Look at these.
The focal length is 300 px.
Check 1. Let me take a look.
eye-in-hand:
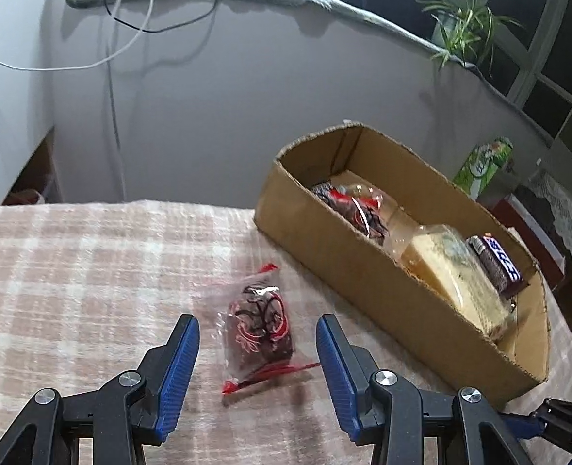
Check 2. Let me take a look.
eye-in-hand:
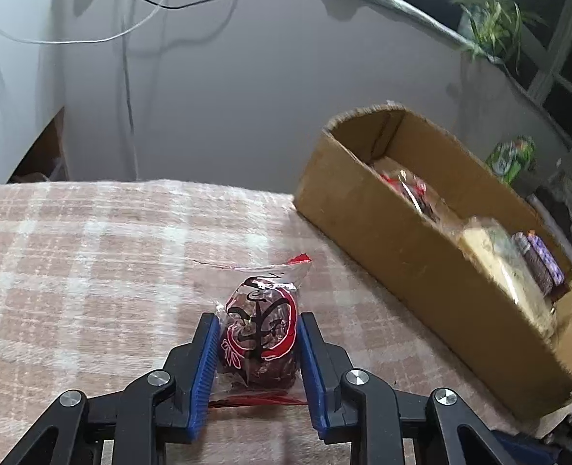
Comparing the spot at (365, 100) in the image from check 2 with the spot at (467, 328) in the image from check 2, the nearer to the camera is the spot at (467, 328) in the image from check 2.
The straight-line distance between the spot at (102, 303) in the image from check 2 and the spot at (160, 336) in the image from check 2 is three centimetres.
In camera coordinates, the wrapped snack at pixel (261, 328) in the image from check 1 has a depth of fourteen centimetres.
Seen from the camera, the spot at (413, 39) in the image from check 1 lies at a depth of fifty centimetres.
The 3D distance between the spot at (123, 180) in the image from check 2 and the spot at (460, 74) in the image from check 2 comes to eighty-one centimetres.
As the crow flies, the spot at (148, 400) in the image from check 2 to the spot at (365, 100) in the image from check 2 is sixty-two centimetres.
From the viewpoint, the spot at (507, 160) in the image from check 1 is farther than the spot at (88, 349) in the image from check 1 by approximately fifty-seven centimetres.
